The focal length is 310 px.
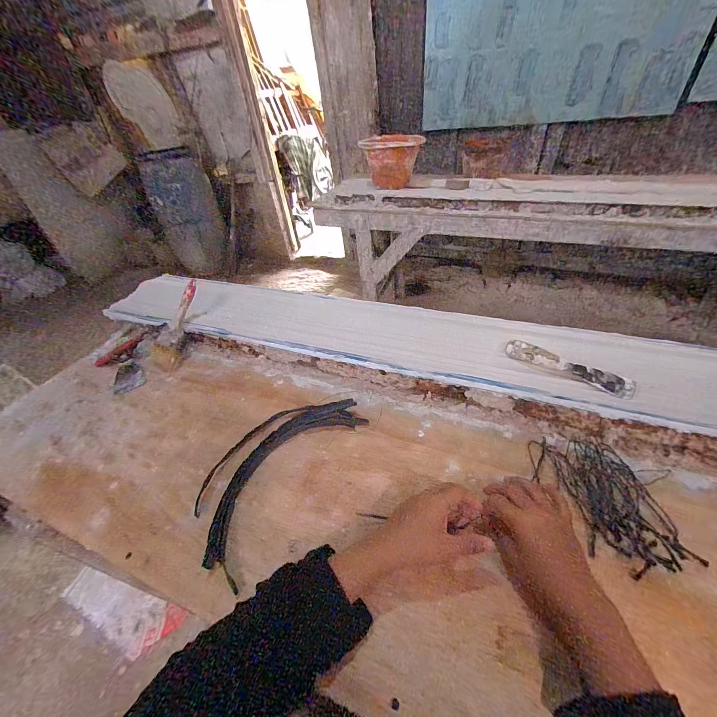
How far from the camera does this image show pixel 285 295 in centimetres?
81.4

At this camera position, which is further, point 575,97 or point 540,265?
point 540,265

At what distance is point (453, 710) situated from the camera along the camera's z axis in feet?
0.93

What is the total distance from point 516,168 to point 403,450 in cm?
208.0

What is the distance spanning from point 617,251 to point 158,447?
2.50 metres

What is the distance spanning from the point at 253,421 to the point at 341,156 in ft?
6.90

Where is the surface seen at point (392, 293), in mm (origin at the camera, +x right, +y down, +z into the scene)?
(240, -463, 2266)

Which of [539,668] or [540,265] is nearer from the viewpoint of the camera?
[539,668]

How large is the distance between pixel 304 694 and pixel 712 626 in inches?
15.96

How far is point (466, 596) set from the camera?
335mm

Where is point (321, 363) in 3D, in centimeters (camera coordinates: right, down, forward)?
(-7.4, 1.1, 61.0)

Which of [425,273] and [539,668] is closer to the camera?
[539,668]

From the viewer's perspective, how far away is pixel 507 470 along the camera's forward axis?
0.44m

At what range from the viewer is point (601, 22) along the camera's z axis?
143.7 cm

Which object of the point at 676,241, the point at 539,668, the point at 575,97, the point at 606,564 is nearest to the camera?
the point at 539,668

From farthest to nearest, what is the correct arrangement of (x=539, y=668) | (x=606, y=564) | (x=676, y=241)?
(x=676, y=241)
(x=606, y=564)
(x=539, y=668)

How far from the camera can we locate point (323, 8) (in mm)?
1629

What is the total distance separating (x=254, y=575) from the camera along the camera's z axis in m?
0.37

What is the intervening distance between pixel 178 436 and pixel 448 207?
1209 millimetres

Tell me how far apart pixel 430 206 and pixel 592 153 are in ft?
3.97

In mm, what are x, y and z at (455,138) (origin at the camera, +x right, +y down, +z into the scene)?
(583, -1326, 1921)

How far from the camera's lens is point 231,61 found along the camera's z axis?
2.01m

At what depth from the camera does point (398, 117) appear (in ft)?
6.25
